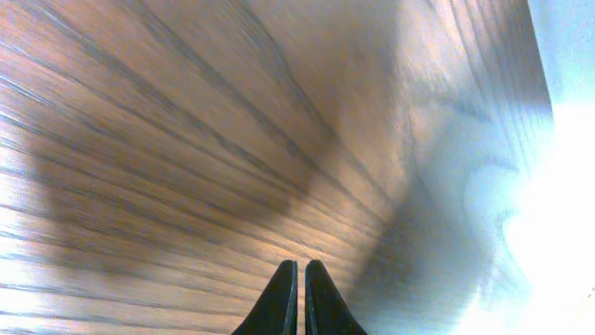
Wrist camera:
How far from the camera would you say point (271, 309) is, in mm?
approx. 63 millimeters

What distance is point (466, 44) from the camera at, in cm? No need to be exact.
approx. 16 centimeters

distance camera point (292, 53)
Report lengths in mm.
approx. 100 millimeters

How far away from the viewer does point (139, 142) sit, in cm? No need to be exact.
approx. 8 centimeters

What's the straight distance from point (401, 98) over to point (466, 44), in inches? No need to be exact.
approx. 2 inches

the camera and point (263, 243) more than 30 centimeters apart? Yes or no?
no

